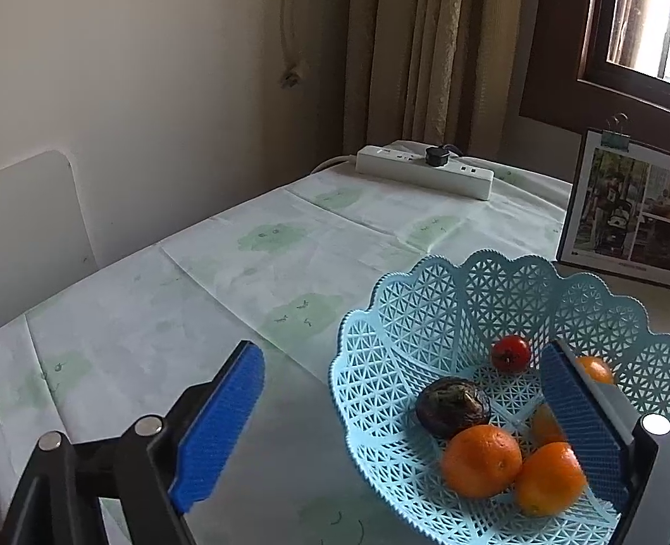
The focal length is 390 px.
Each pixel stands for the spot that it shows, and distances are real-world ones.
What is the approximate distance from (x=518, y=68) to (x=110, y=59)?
0.796 meters

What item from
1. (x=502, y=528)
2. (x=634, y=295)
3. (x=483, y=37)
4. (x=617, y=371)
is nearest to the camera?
(x=502, y=528)

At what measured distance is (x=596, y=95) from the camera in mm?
605

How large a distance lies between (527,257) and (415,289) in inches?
3.45

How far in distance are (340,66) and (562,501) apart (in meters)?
0.880

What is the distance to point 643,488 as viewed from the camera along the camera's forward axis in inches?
1.68

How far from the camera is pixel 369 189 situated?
1.544 feet

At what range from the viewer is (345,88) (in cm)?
84.2

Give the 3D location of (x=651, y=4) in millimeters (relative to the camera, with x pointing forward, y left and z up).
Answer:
(553, -775, 679)

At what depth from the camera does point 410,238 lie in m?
0.376

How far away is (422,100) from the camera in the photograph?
71.2 cm

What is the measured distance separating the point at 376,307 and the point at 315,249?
0.148m

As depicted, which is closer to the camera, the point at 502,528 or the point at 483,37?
the point at 502,528

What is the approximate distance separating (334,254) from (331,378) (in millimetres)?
196

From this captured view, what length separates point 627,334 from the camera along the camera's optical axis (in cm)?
20.6

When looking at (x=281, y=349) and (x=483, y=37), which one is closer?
(x=281, y=349)

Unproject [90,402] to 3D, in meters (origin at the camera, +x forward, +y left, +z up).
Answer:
(0.207, 0.163, -0.086)

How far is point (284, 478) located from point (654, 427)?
0.570 ft

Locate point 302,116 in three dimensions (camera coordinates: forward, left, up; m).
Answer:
(0.797, 0.078, 0.336)

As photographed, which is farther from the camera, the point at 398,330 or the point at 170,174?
the point at 170,174

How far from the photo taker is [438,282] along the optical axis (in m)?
0.252

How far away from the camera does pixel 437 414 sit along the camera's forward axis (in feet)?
0.627

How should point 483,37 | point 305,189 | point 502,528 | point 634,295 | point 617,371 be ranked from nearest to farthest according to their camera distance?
point 502,528
point 617,371
point 634,295
point 305,189
point 483,37
